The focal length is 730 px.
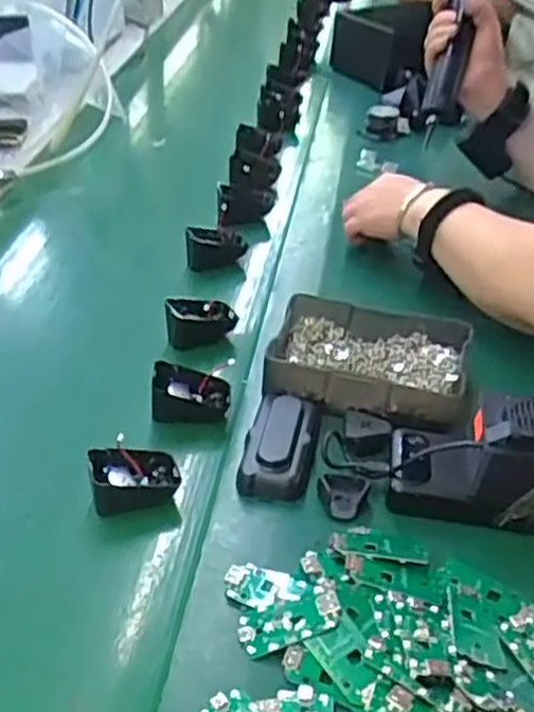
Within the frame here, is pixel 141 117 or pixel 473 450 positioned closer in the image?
pixel 473 450

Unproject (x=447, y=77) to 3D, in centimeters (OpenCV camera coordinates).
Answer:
(19.9, -30.6, 95.4)

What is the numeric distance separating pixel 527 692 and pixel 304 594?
0.450 feet

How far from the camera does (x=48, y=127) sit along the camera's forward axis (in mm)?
1213

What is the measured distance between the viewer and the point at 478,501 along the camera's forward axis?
530 millimetres

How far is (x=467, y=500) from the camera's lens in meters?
0.531

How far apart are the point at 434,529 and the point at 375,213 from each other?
16.13 inches

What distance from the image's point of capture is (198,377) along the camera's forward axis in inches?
25.68

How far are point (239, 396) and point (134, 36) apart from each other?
1304 mm

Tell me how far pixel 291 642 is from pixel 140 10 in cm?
178.7

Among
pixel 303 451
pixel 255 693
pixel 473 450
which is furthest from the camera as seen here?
pixel 303 451

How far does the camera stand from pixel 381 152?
3.851 feet

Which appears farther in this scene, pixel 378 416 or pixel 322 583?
pixel 378 416

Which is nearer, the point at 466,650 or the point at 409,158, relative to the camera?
the point at 466,650

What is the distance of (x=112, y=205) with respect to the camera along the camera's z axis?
1428 mm

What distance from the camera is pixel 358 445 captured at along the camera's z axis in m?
0.590

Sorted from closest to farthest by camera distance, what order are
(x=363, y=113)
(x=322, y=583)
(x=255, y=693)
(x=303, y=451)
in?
(x=255, y=693) → (x=322, y=583) → (x=303, y=451) → (x=363, y=113)

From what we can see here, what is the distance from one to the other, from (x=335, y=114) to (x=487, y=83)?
1.115 feet

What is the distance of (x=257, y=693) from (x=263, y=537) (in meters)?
0.122

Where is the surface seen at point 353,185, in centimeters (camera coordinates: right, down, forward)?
(11.0, -21.9, 108.0)

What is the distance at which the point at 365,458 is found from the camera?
1.932 ft

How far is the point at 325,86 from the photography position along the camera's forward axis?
1354mm

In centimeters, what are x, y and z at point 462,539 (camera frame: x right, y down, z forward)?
(13.9, 13.4, 53.4)
